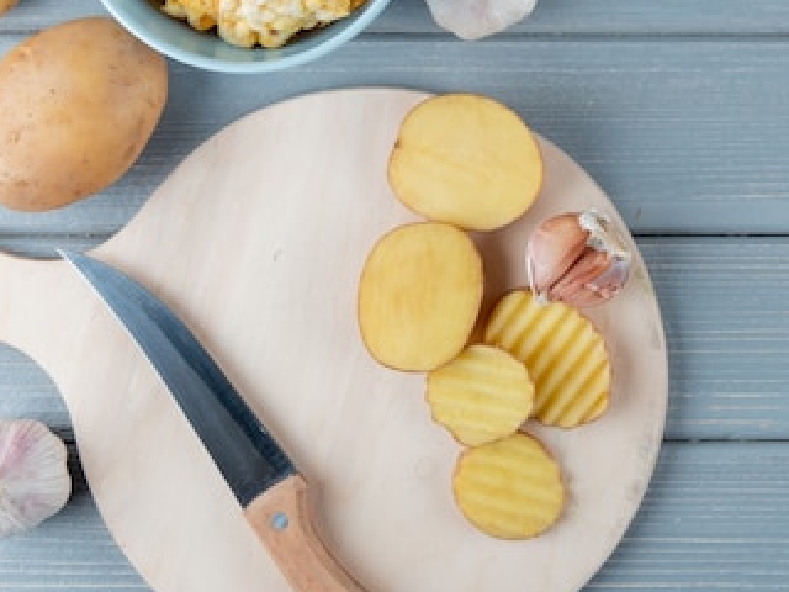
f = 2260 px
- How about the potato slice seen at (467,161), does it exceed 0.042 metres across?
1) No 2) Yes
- 2) Yes
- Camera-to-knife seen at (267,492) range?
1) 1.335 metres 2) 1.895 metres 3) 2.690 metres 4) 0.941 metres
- 4) 0.941 metres
